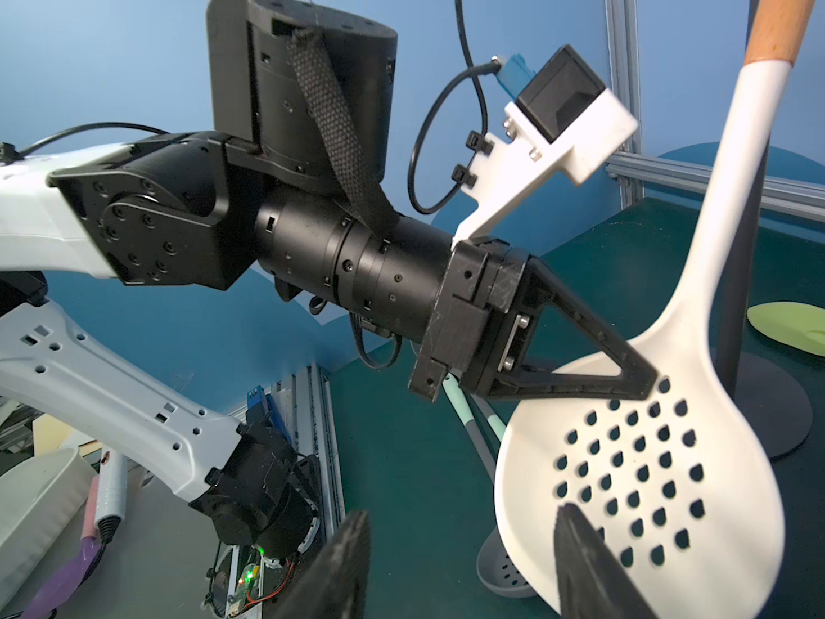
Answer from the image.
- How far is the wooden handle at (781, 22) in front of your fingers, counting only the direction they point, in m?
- approximately 0.119 metres
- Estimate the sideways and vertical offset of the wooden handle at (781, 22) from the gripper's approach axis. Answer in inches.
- right: 4.9 inches, up: 4.6 inches
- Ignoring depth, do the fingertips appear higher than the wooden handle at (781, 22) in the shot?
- no
